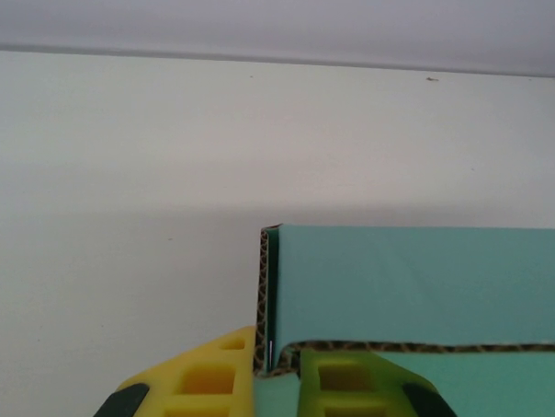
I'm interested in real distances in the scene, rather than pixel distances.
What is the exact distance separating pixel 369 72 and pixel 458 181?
0.661 ft

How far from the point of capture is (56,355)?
8.32 inches

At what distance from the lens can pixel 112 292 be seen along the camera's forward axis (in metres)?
0.241

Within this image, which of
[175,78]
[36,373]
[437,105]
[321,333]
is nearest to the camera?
[321,333]

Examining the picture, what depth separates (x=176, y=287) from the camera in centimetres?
25.2

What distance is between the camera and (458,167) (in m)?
0.396

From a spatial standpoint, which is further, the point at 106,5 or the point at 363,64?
the point at 363,64

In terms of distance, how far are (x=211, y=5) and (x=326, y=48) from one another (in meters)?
0.170

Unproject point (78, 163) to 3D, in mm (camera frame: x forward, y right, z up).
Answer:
(303, -169, 38)

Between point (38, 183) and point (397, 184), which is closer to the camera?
point (38, 183)

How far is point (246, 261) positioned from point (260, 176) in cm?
9.0

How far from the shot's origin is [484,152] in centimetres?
42.3

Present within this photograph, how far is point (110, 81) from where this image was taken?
0.377 m

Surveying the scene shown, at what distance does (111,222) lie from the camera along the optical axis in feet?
0.899

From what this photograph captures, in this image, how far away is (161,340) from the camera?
8.97 inches

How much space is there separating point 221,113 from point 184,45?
154 millimetres

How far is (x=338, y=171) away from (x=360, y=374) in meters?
0.298

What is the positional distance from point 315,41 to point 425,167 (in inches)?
9.98

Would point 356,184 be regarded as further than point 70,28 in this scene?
No

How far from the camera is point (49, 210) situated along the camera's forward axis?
270mm

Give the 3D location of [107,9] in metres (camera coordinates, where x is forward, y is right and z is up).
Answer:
(0.429, -0.205, 0.238)

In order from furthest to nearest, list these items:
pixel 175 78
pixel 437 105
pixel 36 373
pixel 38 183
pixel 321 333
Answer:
1. pixel 437 105
2. pixel 175 78
3. pixel 38 183
4. pixel 36 373
5. pixel 321 333

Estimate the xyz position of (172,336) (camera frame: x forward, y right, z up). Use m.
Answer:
(0.231, -0.068, -0.082)
